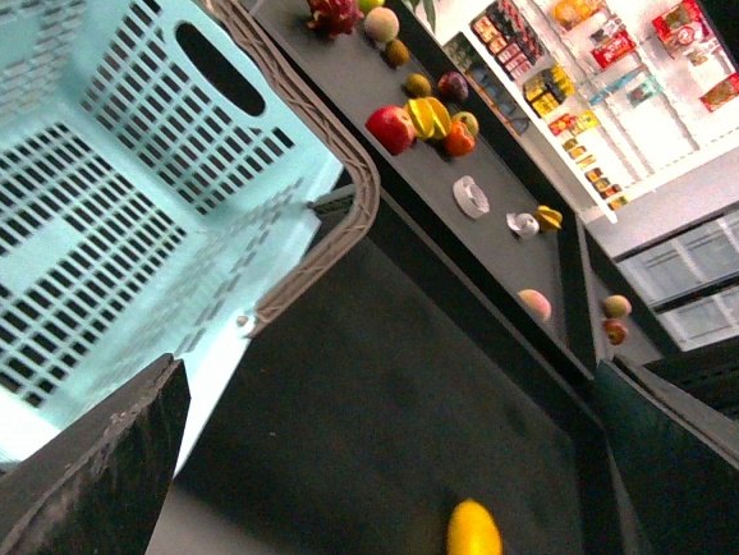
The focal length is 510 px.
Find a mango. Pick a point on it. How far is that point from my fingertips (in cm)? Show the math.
Where the fingertips would meet: at (391, 365), depth ≈ 10.2 cm
Mango: at (473, 539), depth ≈ 61.9 cm
Ahead = object depth - fingertip depth = 61.9 - 10.2 = 51.7 cm
Right of the fingertips ≈ 15.3 cm
Down from the fingertips ≈ 30.7 cm
Straight-line distance = sqrt(ahead^2 + right^2 + down^2) = sqrt(51.7^2 + 15.3^2 + 30.7^2) = 62.0 cm
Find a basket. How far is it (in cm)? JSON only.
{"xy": [72, 202], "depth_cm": 48.4}
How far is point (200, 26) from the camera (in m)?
0.453
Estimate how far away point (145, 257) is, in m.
0.513
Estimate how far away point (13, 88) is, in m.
0.416
